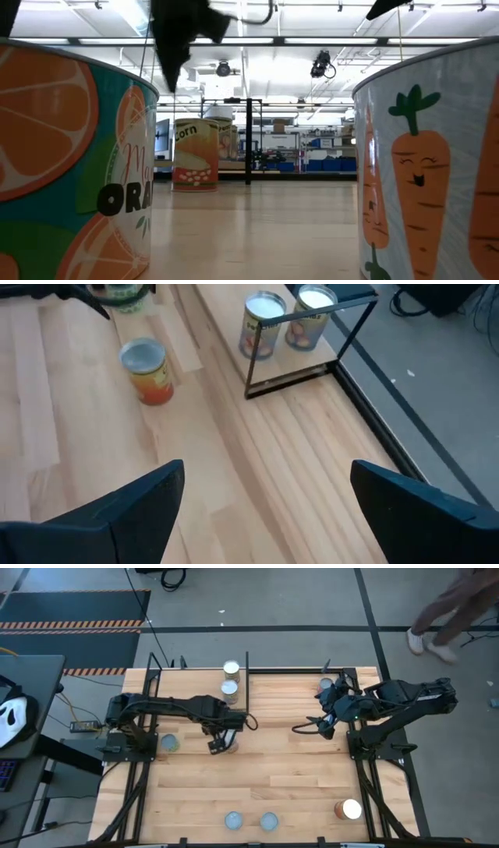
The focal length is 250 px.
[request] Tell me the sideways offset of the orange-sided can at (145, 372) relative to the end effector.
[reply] 15.9 cm to the left
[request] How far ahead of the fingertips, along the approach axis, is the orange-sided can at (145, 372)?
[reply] 28.1 cm
